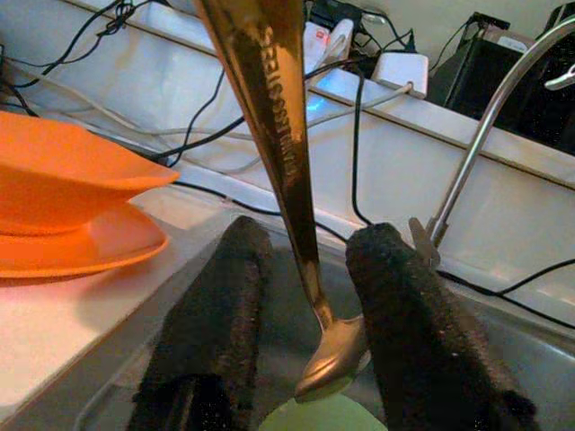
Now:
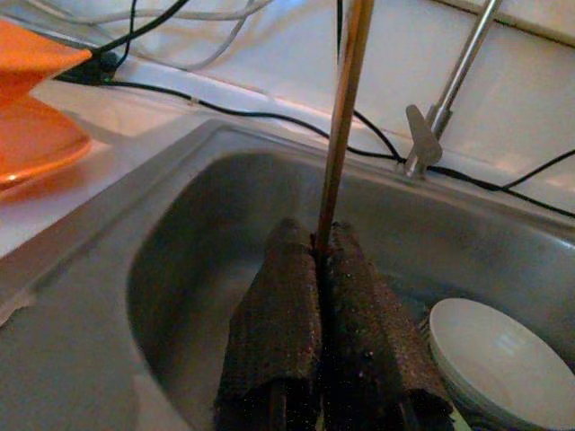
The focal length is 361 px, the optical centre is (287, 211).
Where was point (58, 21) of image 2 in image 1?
[127, 130]
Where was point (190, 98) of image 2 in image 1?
[225, 197]
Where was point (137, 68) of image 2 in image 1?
[184, 170]
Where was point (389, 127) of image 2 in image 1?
hidden
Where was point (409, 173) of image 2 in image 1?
hidden
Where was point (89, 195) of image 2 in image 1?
[160, 279]
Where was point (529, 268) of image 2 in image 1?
[525, 375]
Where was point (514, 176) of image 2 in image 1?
[507, 283]
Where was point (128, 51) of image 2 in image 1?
[180, 157]
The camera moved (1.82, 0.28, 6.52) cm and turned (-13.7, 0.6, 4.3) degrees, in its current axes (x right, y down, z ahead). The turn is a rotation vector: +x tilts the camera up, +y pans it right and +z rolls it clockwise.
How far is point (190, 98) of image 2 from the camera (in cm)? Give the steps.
In image 1: (225, 197)
Lens distortion: small
Corrected for the turn = (225, 197) rotated by (13.7, -0.6, -4.3) degrees = (214, 113)
Shift in x = 214 - 190 = 24 px
Pixels from centre = 214 - 287 = -73 px
Depth = (focal length × move right - pixels from centre × move ahead) / shift = (361 × 1.82 - (-73) × 6.52) / 24 = (657.02 - (-475.96)) / 24 = 1132.98 / 24 = 47.2 cm
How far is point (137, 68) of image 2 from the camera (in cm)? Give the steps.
In image 1: (184, 170)
Lens distortion: small
Corrected for the turn = (184, 170) rotated by (13.7, -0.6, -4.3) degrees = (168, 87)
Shift in x = 168 - 137 = 31 px
Pixels from centre = 168 - 287 = -119 px
Depth = (focal length × move right - pixels from centre × move ahead) / shift = (361 × 1.82 - (-119) × 6.52) / 31 = (657.02 - (-775.88)) / 31 = 1432.9 / 31 = 46.2 cm
